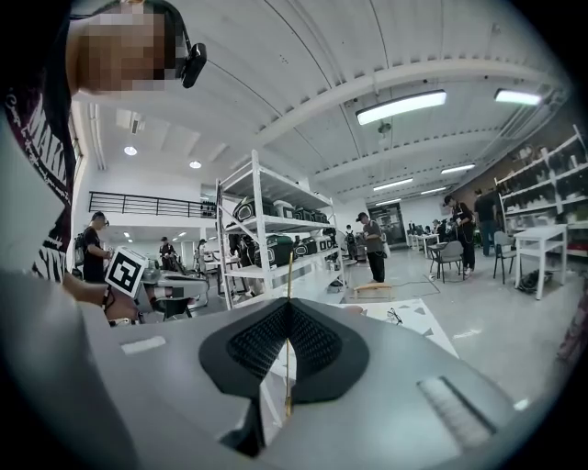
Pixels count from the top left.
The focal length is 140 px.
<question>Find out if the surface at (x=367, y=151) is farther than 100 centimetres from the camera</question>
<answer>yep</answer>
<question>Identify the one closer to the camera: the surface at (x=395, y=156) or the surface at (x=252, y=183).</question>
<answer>the surface at (x=252, y=183)</answer>
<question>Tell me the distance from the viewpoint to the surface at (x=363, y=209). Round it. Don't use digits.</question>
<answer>four hundred seventy-three centimetres</answer>
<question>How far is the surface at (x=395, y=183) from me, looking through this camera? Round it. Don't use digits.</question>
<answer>three hundred twenty-six centimetres</answer>
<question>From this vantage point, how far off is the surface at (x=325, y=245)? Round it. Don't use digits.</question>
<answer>two hundred twenty-three centimetres</answer>
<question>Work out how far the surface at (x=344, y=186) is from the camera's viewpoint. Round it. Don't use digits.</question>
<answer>four hundred forty centimetres</answer>
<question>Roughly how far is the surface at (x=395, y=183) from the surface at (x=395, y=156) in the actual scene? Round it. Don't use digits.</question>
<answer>one hundred fifteen centimetres</answer>
